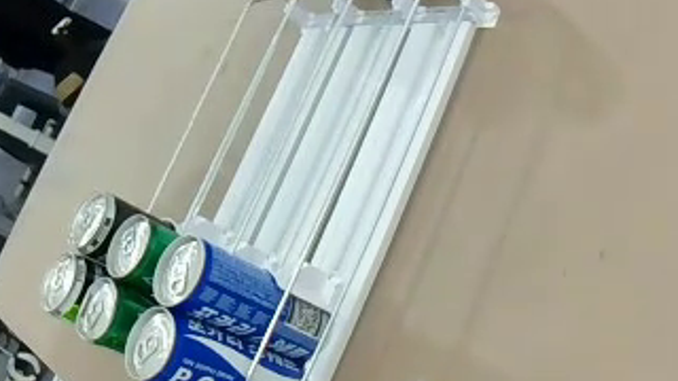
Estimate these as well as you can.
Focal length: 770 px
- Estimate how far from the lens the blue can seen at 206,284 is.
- 504 mm
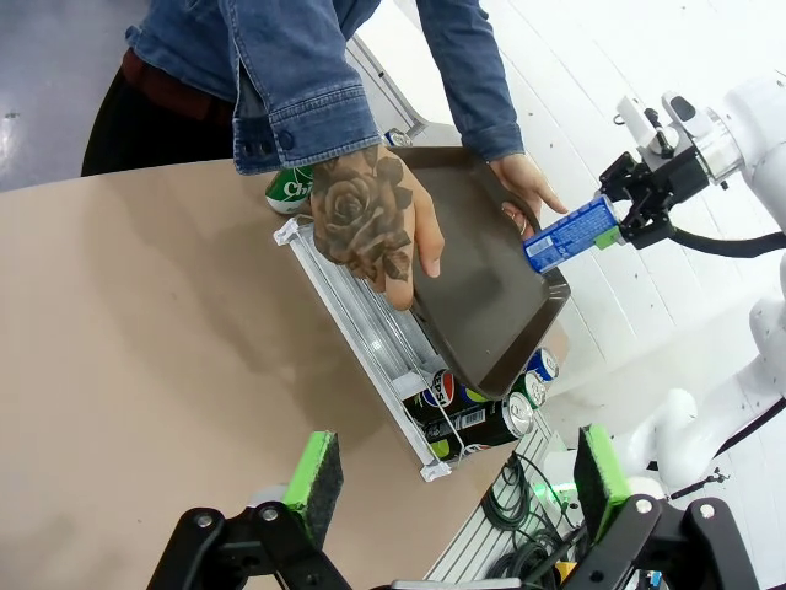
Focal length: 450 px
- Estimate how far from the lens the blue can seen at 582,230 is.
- 514 mm
